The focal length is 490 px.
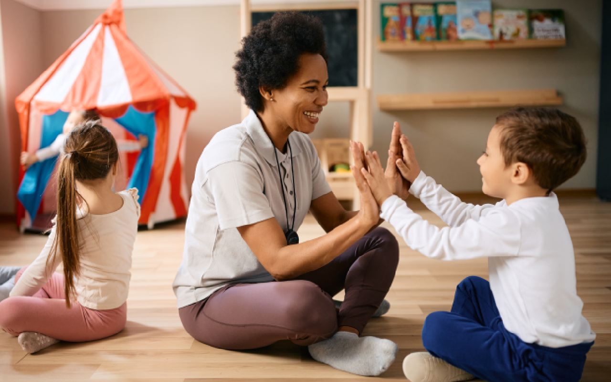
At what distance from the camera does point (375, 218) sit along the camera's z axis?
1.09 meters

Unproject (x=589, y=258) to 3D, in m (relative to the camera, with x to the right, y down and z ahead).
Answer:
(1.25, 0.30, 2.15)

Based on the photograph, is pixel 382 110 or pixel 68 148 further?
pixel 382 110

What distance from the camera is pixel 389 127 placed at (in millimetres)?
3828

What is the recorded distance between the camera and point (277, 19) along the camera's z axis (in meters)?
1.29

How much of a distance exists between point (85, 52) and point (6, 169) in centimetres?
98

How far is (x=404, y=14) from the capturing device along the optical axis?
365 cm

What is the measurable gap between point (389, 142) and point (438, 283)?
6.69 ft

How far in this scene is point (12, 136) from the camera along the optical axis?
10.6ft

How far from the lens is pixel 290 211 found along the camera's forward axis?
135cm

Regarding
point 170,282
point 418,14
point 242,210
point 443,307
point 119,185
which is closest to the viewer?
point 242,210

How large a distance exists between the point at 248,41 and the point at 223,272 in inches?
24.1

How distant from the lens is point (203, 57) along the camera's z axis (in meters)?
3.77

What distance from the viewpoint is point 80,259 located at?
4.37 ft

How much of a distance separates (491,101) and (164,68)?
8.18 feet

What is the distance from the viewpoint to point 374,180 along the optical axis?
1.09 meters

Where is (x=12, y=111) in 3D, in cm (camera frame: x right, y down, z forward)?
(-192, -52, 322)

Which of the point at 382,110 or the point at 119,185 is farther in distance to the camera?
the point at 382,110

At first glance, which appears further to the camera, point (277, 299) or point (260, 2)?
point (260, 2)

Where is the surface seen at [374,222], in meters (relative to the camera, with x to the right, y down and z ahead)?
(0.15, 0.07, 1.09)

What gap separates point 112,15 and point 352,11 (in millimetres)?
1620

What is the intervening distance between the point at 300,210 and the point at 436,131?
2709 millimetres

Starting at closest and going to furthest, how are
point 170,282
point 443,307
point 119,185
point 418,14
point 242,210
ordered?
point 242,210, point 443,307, point 170,282, point 119,185, point 418,14
